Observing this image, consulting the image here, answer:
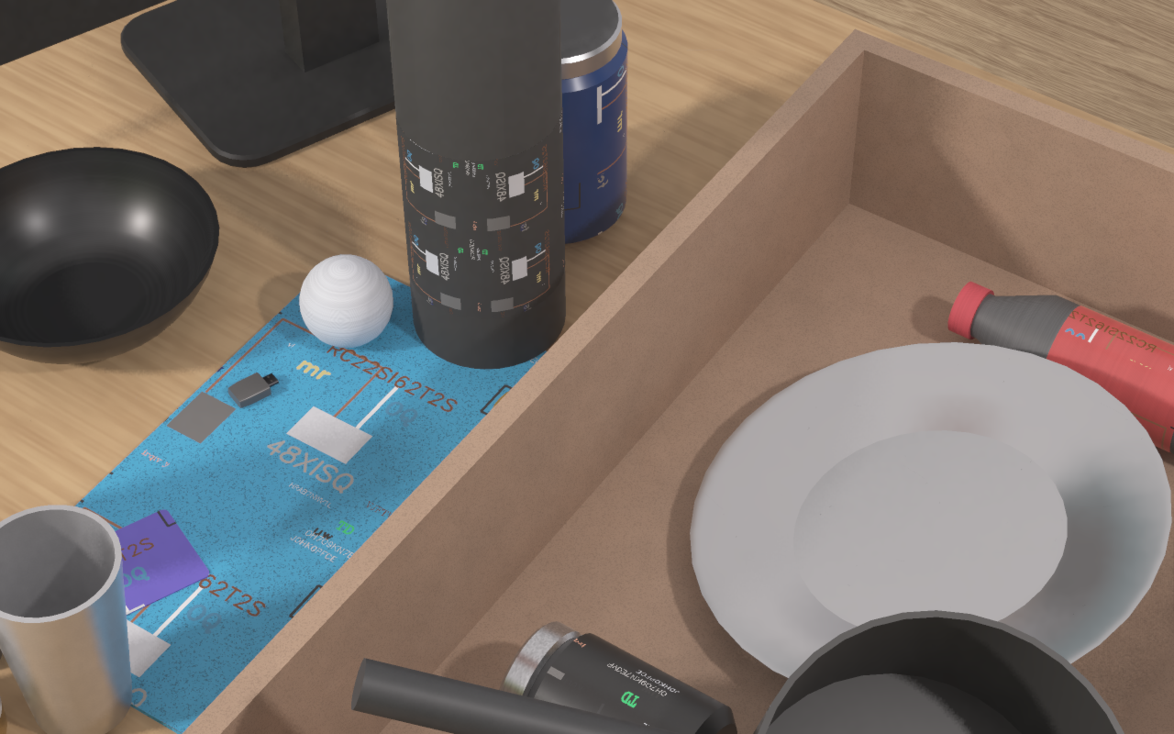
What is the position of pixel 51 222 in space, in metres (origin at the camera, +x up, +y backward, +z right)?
(0.085, -1.388, -0.315)

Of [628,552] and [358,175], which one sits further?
[358,175]

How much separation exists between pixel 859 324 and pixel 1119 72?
156.7 centimetres

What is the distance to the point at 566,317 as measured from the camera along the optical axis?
1.357 meters

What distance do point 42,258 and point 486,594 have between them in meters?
0.374

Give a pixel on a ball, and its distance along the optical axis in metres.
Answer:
[346,301], 1.300 metres

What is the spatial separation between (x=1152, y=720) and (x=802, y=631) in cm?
17.6

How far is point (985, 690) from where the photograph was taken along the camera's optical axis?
3.550ft

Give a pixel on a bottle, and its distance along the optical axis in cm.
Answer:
[1078,349], 126.5 cm

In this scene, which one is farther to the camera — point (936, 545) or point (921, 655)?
point (936, 545)

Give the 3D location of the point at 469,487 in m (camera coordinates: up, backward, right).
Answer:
(-0.058, -1.125, -0.056)

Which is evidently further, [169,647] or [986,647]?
[169,647]

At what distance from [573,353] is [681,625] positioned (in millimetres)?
151

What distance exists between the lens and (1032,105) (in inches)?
51.17

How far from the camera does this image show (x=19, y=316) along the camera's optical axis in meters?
1.353

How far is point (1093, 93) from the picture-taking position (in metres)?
2.779

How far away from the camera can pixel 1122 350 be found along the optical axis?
1.258 metres

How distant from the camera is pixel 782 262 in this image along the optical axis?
1.364m

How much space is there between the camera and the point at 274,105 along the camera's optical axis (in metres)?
1.474
